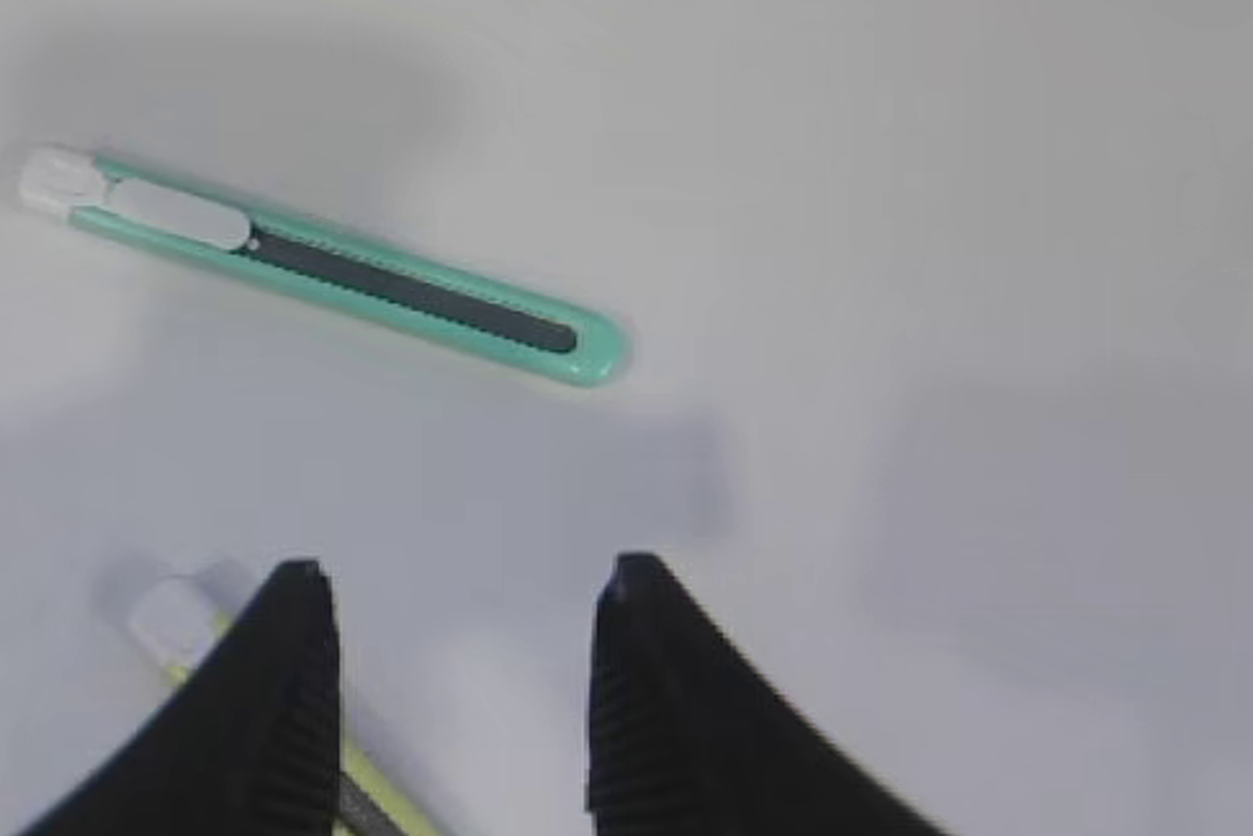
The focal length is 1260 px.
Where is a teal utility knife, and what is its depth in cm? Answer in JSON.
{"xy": [204, 225], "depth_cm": 25.8}
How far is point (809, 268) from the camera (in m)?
0.27
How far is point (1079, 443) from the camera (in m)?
0.26
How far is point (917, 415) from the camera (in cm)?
26.2
